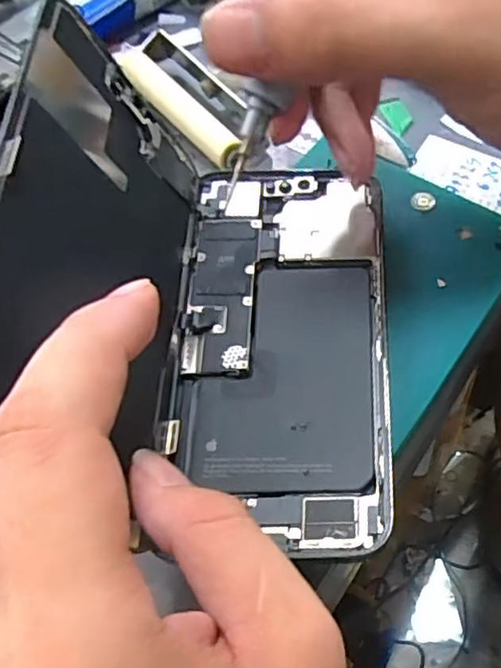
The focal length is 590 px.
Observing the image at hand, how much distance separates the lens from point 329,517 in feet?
0.581

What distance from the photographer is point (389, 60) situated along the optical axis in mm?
179

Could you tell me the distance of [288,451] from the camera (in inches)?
7.54

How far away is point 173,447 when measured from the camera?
7.80 inches

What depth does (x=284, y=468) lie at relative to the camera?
189 mm

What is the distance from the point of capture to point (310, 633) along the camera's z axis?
4.87 inches

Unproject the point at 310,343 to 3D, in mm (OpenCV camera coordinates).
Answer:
(22, 5, 215)

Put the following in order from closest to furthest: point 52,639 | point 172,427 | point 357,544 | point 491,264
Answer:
1. point 52,639
2. point 357,544
3. point 172,427
4. point 491,264

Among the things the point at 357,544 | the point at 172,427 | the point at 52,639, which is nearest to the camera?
the point at 52,639

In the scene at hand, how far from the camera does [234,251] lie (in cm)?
24.2

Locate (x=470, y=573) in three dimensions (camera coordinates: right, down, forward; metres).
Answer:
(0.335, 0.372, 0.819)

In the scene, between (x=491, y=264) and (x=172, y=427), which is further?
(x=491, y=264)

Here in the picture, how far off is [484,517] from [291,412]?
77.7 cm

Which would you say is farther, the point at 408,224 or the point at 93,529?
the point at 408,224

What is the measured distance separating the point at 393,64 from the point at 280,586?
14.6cm

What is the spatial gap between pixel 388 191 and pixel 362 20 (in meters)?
0.095

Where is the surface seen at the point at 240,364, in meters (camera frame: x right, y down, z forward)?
(-0.003, 0.012, 0.214)

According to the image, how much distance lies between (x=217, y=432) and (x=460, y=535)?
0.794 metres

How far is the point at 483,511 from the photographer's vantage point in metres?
0.849

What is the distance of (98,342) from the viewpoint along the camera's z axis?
13.7 cm

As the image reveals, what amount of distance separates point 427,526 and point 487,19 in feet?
2.737

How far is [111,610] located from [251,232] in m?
0.166

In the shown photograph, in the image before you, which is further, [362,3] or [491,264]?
[491,264]
